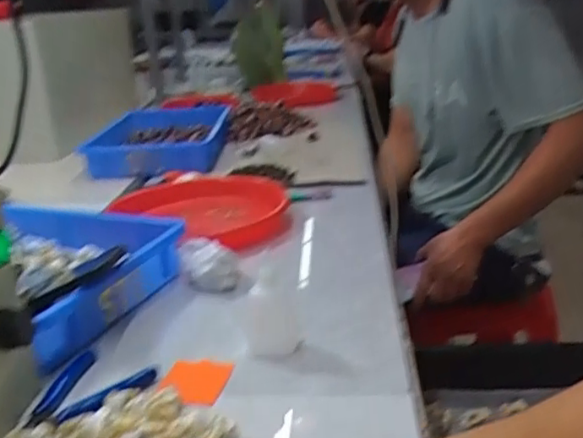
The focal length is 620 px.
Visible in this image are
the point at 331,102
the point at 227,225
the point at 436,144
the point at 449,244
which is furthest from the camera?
the point at 331,102

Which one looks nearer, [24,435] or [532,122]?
[24,435]

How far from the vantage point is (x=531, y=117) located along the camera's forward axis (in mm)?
1021

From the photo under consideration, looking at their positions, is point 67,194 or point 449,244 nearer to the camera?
point 449,244

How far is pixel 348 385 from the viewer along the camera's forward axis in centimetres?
51.3

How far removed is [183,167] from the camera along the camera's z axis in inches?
48.28

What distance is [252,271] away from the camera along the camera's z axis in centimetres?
72.8

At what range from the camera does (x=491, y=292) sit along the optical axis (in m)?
1.14

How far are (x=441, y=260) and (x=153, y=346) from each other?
22.57 inches

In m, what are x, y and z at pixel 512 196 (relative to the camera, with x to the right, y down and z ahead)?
(0.370, -0.037, 1.036)

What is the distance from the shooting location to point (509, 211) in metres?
1.05

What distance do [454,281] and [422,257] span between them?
7.2 cm

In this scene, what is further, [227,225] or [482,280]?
[482,280]

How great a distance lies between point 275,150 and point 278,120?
0.28m

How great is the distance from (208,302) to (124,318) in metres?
0.09

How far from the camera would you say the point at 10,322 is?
461 millimetres

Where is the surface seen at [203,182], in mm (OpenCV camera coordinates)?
(-142, -59, 995)

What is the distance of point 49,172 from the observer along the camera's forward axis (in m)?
1.17

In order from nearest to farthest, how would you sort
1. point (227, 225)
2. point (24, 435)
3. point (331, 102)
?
point (24, 435) < point (227, 225) < point (331, 102)

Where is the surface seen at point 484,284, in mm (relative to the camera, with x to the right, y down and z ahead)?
(352, 119, 1128)

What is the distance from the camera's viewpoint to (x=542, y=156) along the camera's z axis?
3.292 ft

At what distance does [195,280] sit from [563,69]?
677 mm

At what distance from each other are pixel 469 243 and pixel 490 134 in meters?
0.20
